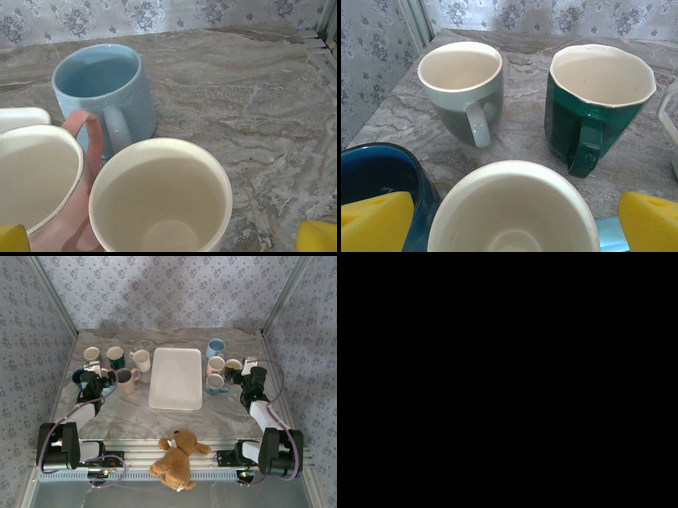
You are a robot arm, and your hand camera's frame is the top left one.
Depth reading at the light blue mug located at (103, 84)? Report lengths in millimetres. 319
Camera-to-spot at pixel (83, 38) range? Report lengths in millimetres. 478
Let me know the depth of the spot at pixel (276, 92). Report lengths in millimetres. 354
